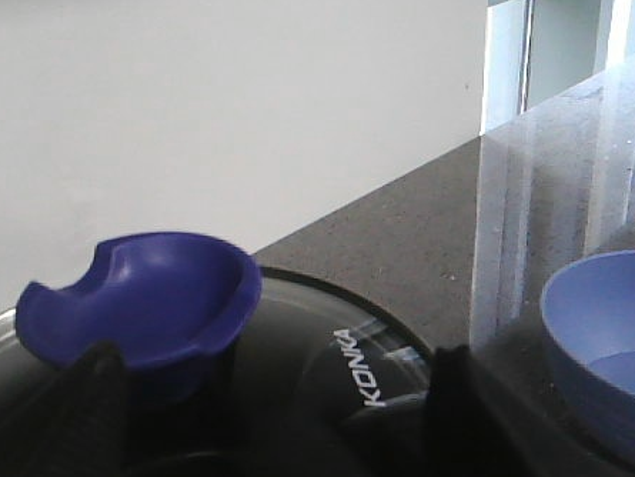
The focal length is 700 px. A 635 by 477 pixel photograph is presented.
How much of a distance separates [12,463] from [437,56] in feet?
2.188

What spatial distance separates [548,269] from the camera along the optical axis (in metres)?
0.557

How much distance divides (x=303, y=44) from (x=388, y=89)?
13.0cm

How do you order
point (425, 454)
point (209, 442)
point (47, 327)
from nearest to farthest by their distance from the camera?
point (425, 454) → point (47, 327) → point (209, 442)

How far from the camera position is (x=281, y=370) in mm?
208

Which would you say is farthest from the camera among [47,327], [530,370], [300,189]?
[300,189]

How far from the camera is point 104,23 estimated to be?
418mm

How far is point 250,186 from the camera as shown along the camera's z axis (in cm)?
55.9

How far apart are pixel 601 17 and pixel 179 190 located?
4.355 ft

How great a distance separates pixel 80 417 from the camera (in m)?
0.091

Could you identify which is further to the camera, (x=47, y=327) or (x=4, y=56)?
(x=4, y=56)

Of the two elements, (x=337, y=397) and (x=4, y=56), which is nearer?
(x=337, y=397)

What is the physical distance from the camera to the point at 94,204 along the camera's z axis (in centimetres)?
45.5

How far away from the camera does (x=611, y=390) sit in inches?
13.09

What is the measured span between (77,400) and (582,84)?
38.74 inches

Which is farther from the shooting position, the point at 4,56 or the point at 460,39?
the point at 460,39

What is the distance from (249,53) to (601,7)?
1256mm

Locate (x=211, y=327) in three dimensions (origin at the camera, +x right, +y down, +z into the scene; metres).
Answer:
(-0.025, 0.021, 0.169)

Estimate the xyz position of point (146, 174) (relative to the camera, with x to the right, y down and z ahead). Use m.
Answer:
(-0.118, -0.044, 0.477)

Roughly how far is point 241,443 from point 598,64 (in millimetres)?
1615

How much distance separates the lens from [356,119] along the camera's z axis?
0.631 meters

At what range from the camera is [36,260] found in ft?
1.430

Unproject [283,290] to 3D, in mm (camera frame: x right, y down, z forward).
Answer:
(-12, 19, 255)
